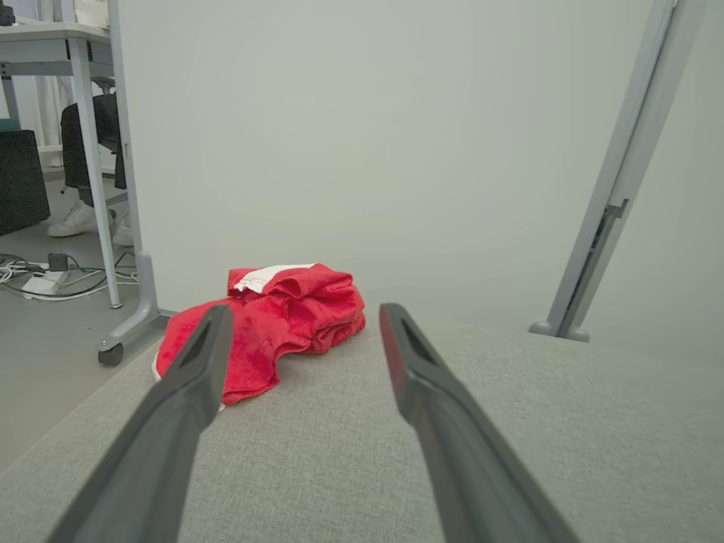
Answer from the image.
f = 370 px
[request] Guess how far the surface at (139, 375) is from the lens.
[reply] 0.307 m
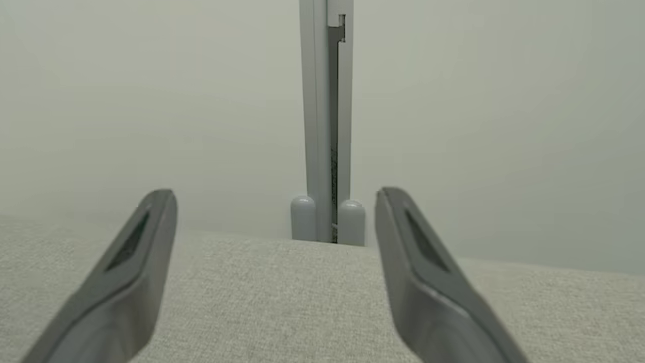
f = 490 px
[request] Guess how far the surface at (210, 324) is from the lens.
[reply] 0.296 m
